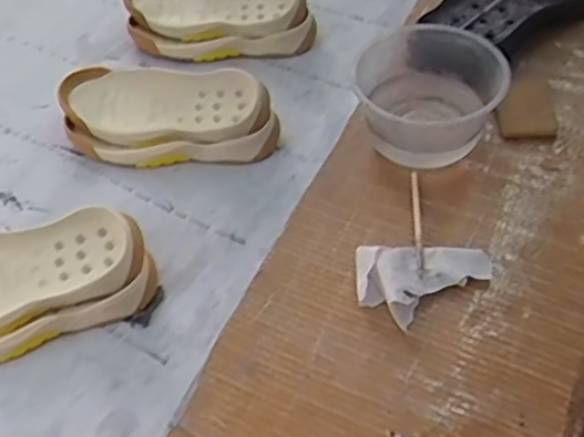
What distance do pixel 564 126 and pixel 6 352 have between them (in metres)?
0.552

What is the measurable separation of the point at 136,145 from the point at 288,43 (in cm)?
21.4

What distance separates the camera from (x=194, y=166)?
69.2 cm

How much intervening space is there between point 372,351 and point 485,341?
8.6cm

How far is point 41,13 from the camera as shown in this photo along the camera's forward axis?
0.881 metres

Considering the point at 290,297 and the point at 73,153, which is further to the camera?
the point at 73,153

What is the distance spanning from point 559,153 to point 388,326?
0.851 ft

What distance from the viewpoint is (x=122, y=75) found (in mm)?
734

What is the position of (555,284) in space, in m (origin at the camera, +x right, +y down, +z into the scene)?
(0.211, 0.054, 0.554)

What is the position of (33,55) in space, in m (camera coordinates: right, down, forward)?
(-0.318, -0.200, 0.822)

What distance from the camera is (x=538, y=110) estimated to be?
0.674m

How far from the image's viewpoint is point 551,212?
0.602m

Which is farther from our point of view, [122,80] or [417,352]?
[122,80]

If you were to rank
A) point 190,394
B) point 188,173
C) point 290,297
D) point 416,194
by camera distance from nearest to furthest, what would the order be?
point 190,394 → point 290,297 → point 416,194 → point 188,173

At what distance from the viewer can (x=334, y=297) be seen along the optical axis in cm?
55.2

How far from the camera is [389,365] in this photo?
1.684 ft

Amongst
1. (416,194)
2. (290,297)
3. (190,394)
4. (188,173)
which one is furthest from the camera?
(188,173)

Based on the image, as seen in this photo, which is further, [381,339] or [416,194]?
[416,194]

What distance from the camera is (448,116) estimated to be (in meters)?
0.663

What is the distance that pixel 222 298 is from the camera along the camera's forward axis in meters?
0.587

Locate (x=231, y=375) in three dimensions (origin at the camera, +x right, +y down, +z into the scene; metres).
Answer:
(-0.046, 0.119, 0.509)

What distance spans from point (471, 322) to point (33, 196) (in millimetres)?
436

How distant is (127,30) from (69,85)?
0.129 m
